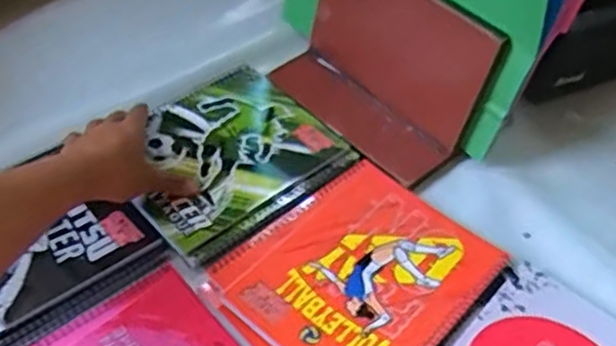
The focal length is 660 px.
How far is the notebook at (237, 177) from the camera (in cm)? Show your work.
Edge pixels: (151, 222), (308, 110)
Actual size ≈ 17.8 cm
Size in pixels = √((308 - 151)² + (222 - 110)²) = 193 px
Distance = focal length · actual size / size in pixels = 660 · 17.8 / 193 = 60.9 cm
